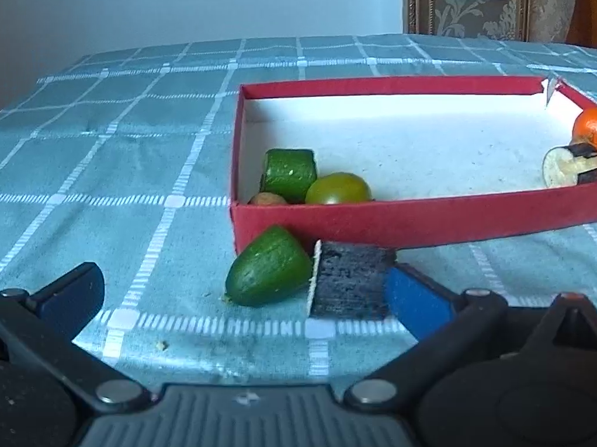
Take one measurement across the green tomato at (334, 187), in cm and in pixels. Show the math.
Real size ≈ 3.1 cm
Edge pixels: (308, 189), (368, 186)
Size in the image = √((368 - 308)² + (189 - 186)²) = 60 px
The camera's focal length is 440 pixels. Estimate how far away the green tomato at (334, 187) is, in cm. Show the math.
Distance from the camera = focal length × real size / size in the image = 440 × 3.1 / 60 = 22.7 cm
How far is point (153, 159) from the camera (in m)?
0.33
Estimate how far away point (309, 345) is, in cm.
16.9
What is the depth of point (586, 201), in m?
0.20
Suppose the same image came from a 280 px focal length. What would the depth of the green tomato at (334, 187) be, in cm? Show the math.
Distance from the camera = focal length × real size / size in the image = 280 × 3.1 / 60 = 14.5 cm
